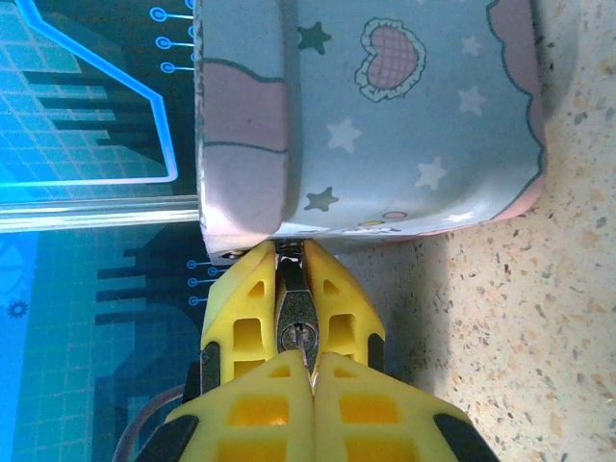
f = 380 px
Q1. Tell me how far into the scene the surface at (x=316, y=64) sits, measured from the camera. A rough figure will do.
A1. ~8 cm

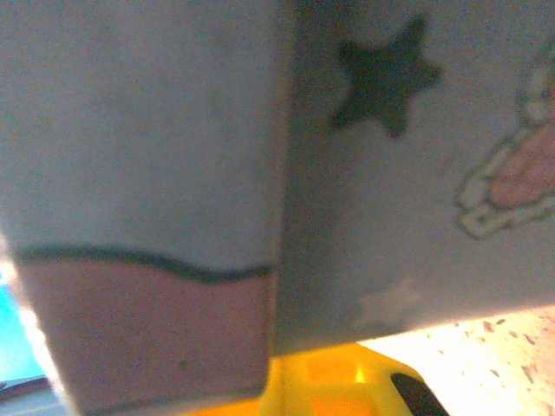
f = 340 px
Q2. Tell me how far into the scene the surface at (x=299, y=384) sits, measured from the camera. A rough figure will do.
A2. ~6 cm

